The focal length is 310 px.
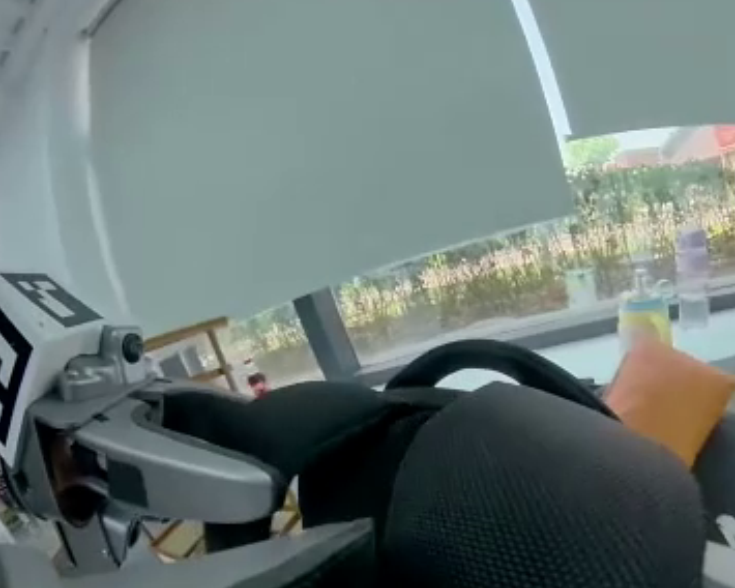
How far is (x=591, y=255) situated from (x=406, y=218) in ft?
1.894

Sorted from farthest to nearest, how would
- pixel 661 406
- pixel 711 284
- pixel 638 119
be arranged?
pixel 711 284
pixel 638 119
pixel 661 406

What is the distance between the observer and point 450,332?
41.59 inches

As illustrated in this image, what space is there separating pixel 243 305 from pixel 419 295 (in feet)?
1.948

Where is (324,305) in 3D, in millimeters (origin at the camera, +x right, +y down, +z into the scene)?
(-144, 36, 1078)

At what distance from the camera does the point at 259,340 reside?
52.42 inches

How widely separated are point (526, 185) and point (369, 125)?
43.2 cm

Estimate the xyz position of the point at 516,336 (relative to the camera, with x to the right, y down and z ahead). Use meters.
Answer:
(0.455, 0.121, 0.889)

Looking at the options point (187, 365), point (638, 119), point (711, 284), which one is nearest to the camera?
point (638, 119)

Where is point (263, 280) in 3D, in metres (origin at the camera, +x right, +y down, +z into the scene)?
(-0.329, -0.047, 1.047)

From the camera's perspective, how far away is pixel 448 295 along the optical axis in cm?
103.4

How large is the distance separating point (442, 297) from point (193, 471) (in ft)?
3.234

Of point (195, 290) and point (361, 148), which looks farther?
point (195, 290)

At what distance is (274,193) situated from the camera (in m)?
0.974

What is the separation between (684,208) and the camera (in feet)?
2.153

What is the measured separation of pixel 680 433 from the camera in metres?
0.256

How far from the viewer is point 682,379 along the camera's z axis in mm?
295

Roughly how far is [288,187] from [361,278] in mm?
374

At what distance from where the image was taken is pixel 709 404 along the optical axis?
0.251 metres

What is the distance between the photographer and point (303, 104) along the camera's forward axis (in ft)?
2.927

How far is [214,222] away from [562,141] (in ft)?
3.444

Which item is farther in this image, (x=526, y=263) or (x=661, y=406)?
(x=526, y=263)

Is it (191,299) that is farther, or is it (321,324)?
(191,299)
